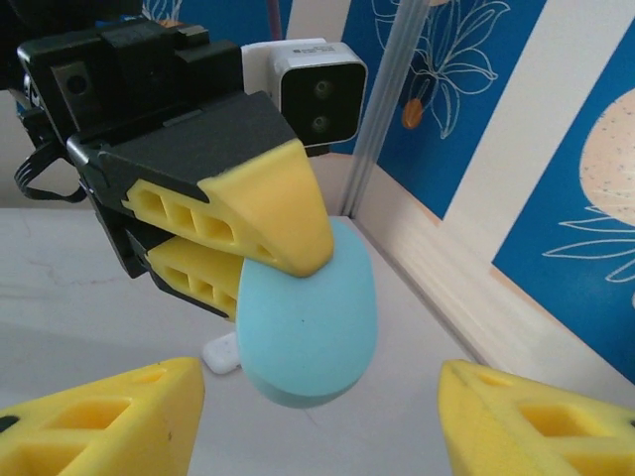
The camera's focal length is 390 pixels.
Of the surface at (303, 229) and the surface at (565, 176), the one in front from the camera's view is the surface at (303, 229).
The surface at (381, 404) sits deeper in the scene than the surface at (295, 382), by 0.378 m.
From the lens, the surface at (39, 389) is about 0.389 m away.
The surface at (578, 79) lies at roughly 0.482 m from the camera.
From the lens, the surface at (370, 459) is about 0.413 m away.
